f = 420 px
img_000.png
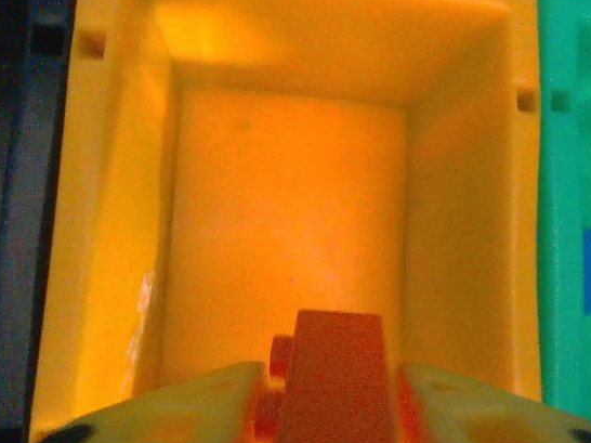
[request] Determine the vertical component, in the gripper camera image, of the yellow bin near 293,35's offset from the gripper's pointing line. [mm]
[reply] Up: 67 mm.
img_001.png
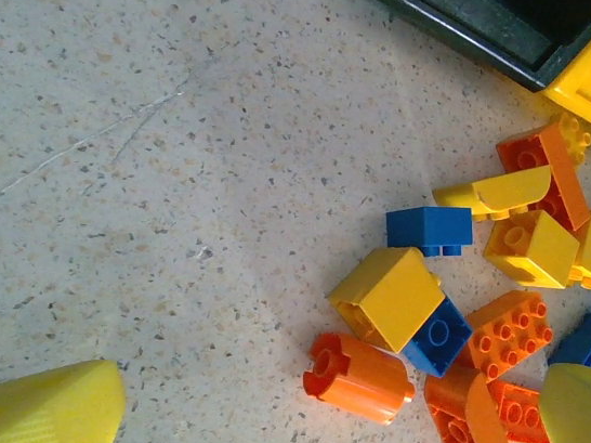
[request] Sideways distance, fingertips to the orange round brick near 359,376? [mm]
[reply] Right: 13 mm.
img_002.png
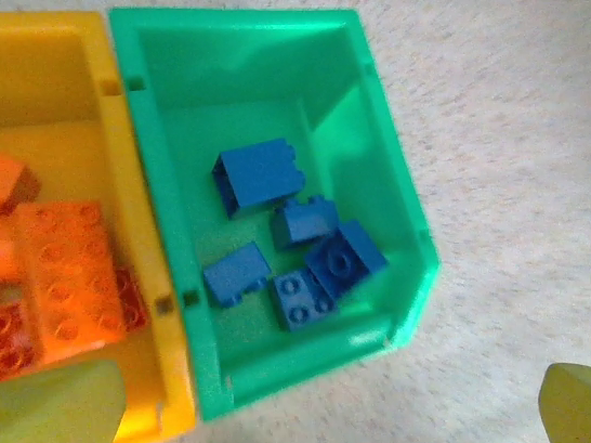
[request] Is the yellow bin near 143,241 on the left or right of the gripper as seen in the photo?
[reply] Left.
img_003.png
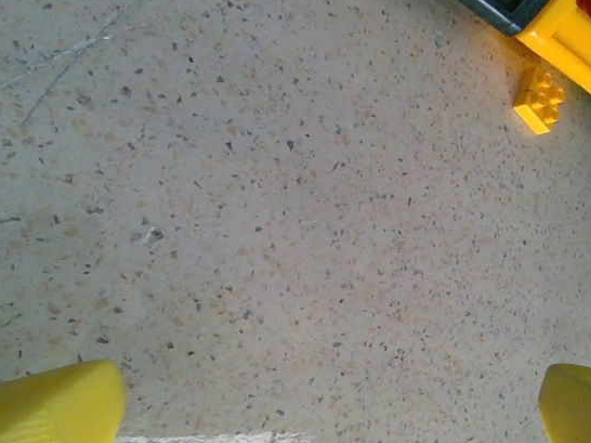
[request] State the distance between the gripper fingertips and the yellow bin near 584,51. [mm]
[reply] About 255 mm.
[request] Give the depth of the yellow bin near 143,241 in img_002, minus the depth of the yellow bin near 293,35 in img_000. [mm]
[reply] 25 mm.
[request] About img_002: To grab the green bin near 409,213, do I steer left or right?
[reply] Right.
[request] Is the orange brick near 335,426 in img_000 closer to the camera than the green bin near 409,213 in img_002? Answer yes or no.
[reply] Yes.
